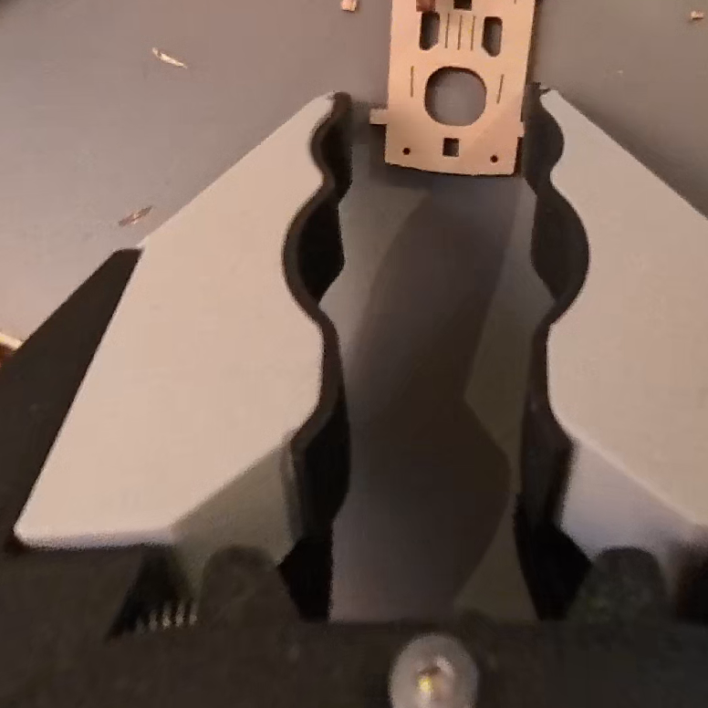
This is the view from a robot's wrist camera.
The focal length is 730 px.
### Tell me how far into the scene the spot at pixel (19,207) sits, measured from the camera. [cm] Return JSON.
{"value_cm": 15.6}

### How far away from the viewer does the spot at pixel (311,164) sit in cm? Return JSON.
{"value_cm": 10.6}

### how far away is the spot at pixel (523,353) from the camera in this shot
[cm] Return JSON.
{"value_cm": 15.0}

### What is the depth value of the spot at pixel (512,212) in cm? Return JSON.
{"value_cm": 14.7}

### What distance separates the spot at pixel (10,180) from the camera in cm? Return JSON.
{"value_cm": 15.6}

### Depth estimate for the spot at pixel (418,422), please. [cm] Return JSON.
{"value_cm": 15.3}

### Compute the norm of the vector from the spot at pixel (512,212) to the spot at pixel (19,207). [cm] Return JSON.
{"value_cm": 10.1}

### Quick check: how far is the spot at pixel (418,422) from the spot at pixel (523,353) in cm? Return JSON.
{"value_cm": 2.5}

